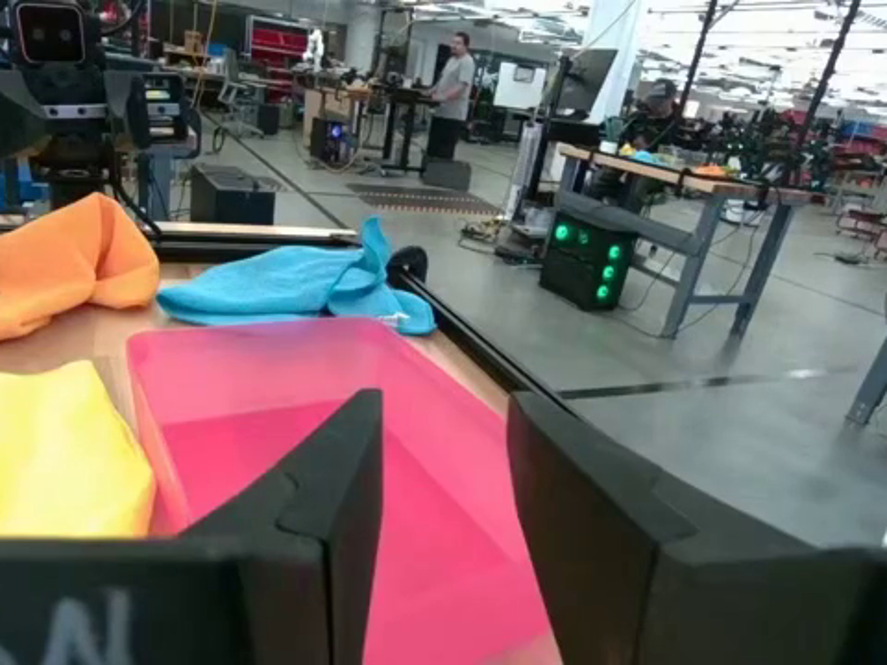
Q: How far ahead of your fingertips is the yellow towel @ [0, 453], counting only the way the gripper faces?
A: about 0.210 metres
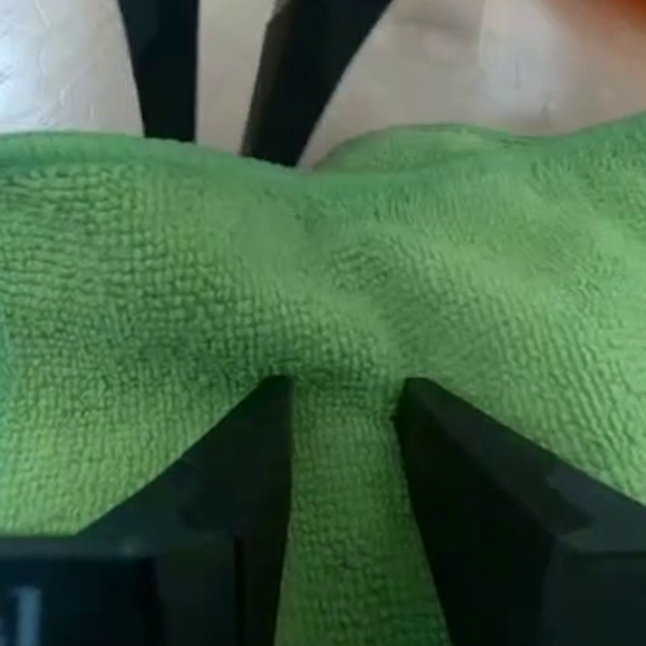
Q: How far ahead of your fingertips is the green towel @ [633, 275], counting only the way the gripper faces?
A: about 0.018 metres
